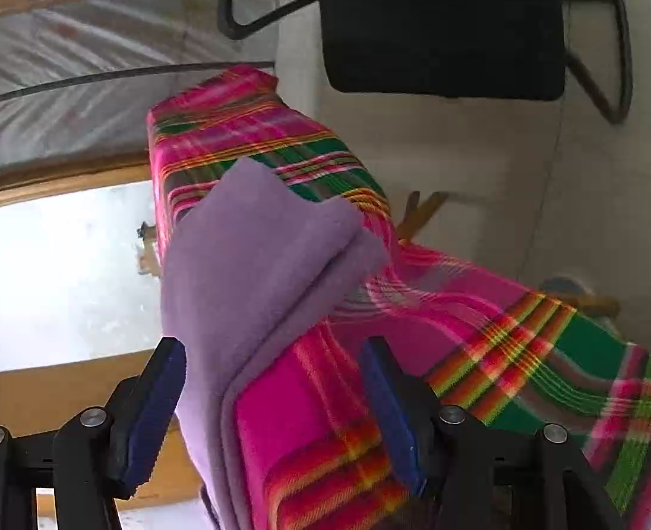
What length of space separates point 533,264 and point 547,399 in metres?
0.744

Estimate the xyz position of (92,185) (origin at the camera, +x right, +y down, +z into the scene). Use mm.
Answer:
(-952, -323, 1267)

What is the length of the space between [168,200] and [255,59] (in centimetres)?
167.9

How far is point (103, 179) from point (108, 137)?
0.310 m

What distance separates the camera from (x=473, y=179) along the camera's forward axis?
86.0cm

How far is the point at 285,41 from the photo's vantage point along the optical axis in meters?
1.539

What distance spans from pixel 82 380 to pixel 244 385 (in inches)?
76.73

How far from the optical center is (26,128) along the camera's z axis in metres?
1.190

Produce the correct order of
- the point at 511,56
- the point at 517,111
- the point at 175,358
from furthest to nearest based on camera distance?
the point at 517,111
the point at 511,56
the point at 175,358

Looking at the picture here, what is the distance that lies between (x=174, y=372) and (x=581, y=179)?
771 millimetres

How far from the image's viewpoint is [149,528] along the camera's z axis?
5.158 ft

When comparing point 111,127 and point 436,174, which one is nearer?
point 436,174

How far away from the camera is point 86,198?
129.2 cm

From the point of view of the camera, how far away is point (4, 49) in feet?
3.091

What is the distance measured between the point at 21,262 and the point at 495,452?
1.845m

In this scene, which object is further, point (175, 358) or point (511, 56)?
point (511, 56)

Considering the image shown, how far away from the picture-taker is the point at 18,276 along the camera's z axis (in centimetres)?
126.7

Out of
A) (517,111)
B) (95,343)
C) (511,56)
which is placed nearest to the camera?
(511,56)

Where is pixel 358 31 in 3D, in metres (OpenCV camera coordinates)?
(0.057, -0.330, 0.446)

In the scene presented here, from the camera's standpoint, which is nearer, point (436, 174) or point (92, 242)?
point (436, 174)

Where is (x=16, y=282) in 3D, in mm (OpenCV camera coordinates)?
(-1446, 106, 1275)

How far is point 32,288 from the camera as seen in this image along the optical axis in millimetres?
1331

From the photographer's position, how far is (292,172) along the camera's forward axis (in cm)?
27.7
